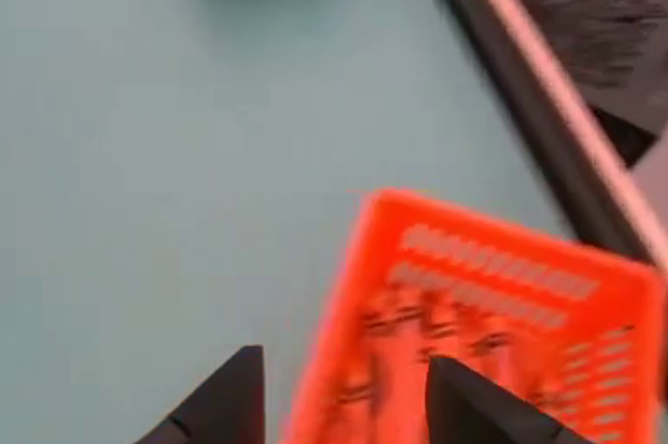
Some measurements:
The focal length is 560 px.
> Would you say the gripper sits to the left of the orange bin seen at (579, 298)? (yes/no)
Yes.
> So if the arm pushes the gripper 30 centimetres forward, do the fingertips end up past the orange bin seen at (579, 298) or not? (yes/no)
Yes.
